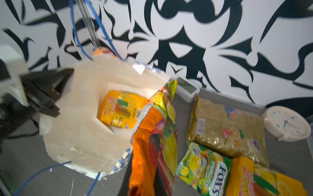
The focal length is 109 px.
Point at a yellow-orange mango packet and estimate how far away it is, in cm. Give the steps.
Pixel: (122, 110)
Edge pixels: (116, 127), (128, 92)
Apparent size = √((128 - 116)² + (127 - 92)²) = 37 px
Actual size ≈ 14.5 cm
Depth = focal length × actual size / apparent size = 109 × 14.5 / 37 = 42.7 cm
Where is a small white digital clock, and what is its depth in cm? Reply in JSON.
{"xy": [188, 88], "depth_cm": 51.8}
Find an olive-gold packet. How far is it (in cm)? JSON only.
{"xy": [225, 126], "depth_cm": 38.6}
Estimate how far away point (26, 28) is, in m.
0.493
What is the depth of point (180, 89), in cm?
52.8
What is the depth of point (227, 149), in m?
0.363
